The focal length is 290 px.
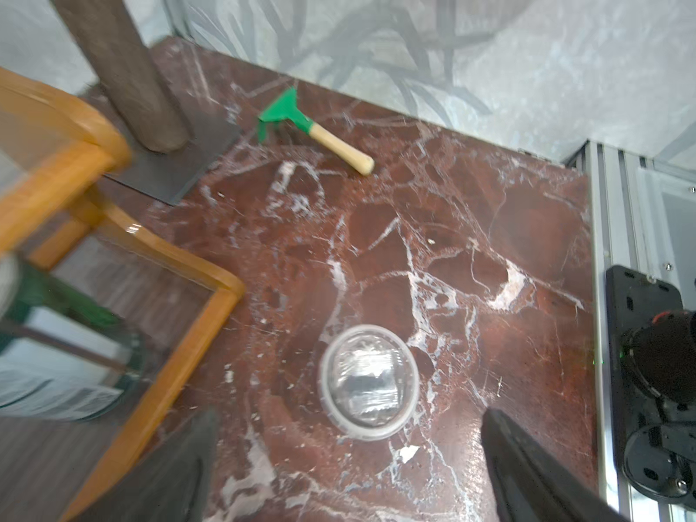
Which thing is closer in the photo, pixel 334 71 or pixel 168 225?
pixel 168 225

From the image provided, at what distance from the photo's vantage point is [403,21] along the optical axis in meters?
0.422

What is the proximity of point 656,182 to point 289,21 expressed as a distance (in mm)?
592

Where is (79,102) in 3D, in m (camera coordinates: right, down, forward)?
(-0.134, -0.074, 0.145)

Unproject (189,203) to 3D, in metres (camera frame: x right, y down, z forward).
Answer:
(-0.184, -0.062, 0.337)

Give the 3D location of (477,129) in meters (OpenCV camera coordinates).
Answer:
(0.219, -0.207, 0.495)

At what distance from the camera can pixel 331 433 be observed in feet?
0.781

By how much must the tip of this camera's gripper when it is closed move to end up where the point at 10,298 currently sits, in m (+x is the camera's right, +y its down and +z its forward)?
(-0.158, -0.034, 0.041)

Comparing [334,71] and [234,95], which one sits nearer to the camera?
[234,95]

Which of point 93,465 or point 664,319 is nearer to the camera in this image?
point 93,465

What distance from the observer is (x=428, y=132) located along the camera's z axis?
429 millimetres

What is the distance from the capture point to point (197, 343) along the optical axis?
0.239m

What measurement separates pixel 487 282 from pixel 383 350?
0.167m

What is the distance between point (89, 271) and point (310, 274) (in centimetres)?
21.5

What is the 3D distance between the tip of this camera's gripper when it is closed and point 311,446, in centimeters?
16.5

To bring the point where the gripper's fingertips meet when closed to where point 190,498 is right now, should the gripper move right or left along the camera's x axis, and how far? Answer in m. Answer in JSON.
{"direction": "left", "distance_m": 0.044}

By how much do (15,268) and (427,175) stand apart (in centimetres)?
37.8

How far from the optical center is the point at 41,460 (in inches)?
8.39

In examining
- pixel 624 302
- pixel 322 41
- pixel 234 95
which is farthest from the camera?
pixel 322 41

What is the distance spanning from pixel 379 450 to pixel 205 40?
710 mm

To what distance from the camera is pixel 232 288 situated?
0.254 metres

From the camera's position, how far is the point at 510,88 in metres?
0.434

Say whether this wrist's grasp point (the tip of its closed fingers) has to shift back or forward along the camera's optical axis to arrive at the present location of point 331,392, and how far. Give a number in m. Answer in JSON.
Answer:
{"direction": "forward", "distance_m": 0.099}

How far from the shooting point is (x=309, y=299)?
292 millimetres

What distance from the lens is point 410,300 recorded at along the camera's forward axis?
11.80 inches

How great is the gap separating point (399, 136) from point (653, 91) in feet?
1.060

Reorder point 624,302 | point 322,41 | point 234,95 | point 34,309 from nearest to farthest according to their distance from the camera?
point 34,309 → point 624,302 → point 234,95 → point 322,41
